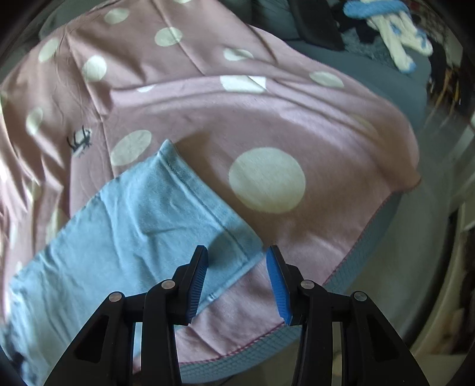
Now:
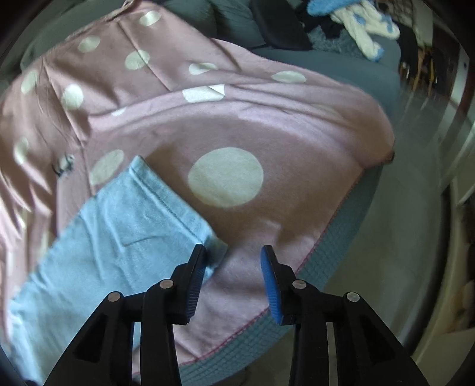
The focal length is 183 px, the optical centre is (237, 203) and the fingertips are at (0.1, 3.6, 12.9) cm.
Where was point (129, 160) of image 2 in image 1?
[159, 144]
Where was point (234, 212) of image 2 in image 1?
[276, 219]
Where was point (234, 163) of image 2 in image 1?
[277, 167]
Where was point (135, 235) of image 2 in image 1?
[159, 223]
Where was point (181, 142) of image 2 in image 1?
[219, 133]
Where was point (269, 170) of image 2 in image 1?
[310, 179]
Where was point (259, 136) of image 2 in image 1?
[301, 140]
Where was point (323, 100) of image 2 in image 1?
[362, 113]
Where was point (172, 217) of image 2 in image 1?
[203, 209]
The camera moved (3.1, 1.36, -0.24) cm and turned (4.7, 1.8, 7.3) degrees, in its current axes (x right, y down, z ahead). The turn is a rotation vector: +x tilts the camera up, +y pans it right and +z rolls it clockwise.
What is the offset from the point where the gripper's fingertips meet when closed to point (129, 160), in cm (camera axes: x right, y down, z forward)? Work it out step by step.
Same point in image 1: (159, 144)
Lens distortion: too large to triangulate
Depth by eye ≈ 20.3 cm
Right of the camera ≈ -13.9 cm
Down from the camera ≈ -5.7 cm
Offset = (right, down, depth) − fingertips = (-13.9, -5.7, 20.3) − (0.1, 3.6, 12.9) = (-14.0, -9.3, 7.4) cm
Between the fingers? no
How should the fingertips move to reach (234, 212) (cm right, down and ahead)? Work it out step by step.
Same point in image 1: (276, 219)
Lens distortion: small
Corrected for the turn = (276, 219) rotated by (-4.7, -1.8, -7.3) degrees = (273, 229)
Shift in x = 273 − 234 = 39 px
Pixels from centre = 273 − 237 = 36 px
Depth = (focal length × move right − pixels from centre × move ahead) / shift = (183 × 3.1 − 36 × (-0.24)) / 39 = (567.3 − (-8.64)) / 39 = 575.94 / 39 = 14.8 cm
Right of the camera = (x − centre x) × depth / focal length = (234 − 237) × 14.8 / 183 = -0.2 cm
Down from the camera = (y − centre y) × depth / focal length = (212 − 203) × 14.8 / 183 = 0.7 cm
Offset = (right, down, depth) − fingertips = (-0.2, 0.7, 14.8) − (0.1, 3.6, 12.9) = (-0.3, -2.9, 1.9) cm
Between the fingers? no
